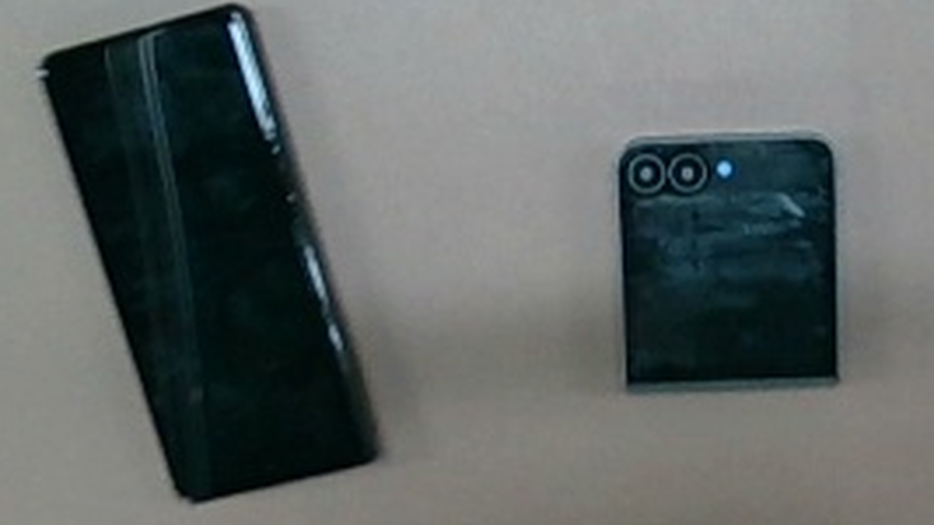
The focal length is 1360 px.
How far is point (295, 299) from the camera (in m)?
0.45
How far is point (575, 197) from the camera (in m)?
0.45
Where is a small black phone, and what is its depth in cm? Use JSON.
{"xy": [725, 218], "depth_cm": 44.5}
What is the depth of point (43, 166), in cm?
45.0
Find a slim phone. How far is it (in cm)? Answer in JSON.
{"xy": [166, 113], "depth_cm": 43.9}
